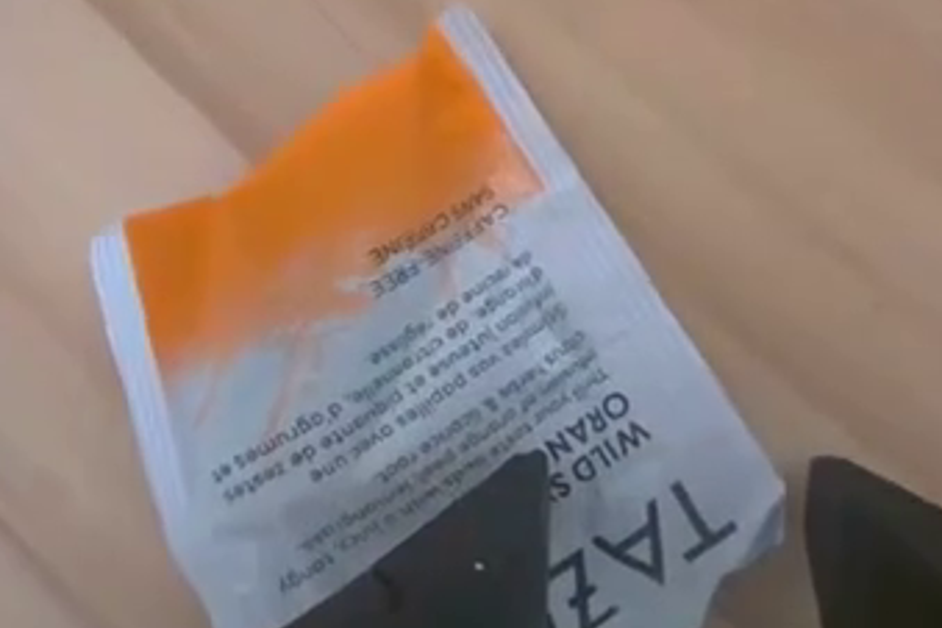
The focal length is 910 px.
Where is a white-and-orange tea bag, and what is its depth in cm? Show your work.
Location: (393, 320)
Opposite edges: (183, 571), (644, 275)
Size in pixels = sqrt((644 - 183)**2 + (571 - 275)**2) = 548 px
Physical size ~ 6.8 cm
Distance = focal length * physical size / size in pixels = 910 * 6.8 / 548 = 11.3 cm
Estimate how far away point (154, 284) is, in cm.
11.4
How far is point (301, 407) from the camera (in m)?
0.113
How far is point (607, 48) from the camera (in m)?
0.117
